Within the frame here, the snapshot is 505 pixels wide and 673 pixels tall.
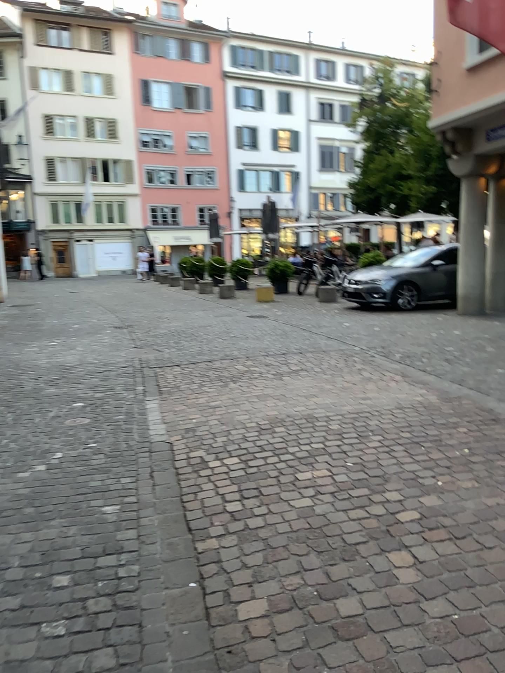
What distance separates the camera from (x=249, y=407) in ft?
15.7

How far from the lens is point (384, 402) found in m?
4.68

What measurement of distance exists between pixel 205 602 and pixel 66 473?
1693mm

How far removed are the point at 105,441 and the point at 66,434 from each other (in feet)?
1.36

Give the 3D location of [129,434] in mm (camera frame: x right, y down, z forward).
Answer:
(-952, 814, 4328)

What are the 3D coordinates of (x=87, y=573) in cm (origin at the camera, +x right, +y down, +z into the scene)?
(-71, 105, 241)

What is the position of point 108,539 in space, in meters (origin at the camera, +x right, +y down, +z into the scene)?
(-0.69, 1.02, 2.69)

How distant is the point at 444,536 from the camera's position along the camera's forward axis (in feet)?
8.12

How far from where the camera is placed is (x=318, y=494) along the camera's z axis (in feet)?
9.86

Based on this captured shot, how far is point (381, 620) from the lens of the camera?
1965 millimetres

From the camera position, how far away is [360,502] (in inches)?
113

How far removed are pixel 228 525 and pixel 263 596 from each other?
611 millimetres

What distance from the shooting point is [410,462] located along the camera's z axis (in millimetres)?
3334

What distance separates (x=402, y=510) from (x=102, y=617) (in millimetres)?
1466

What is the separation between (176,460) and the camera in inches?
147

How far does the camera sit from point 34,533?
2758mm

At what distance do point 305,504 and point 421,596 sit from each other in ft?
2.98
